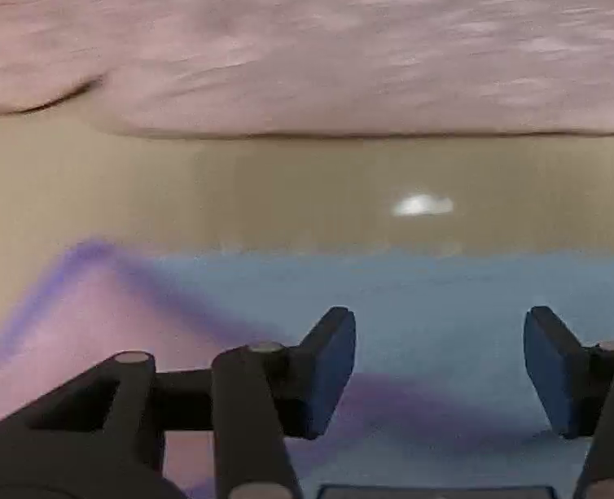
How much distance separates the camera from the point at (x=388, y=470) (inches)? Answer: 6.3 in
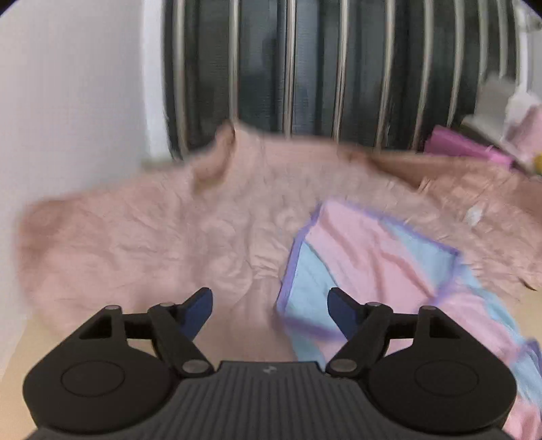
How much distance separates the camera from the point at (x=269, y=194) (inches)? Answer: 16.9 in
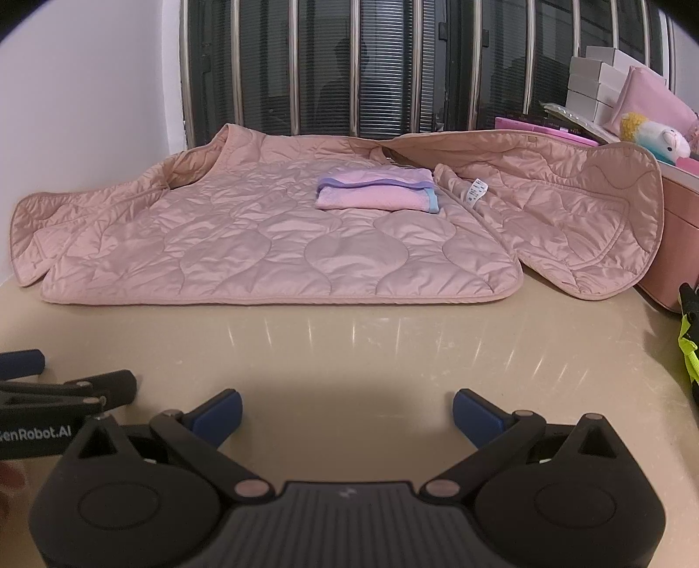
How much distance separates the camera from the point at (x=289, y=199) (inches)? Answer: 15.2 in
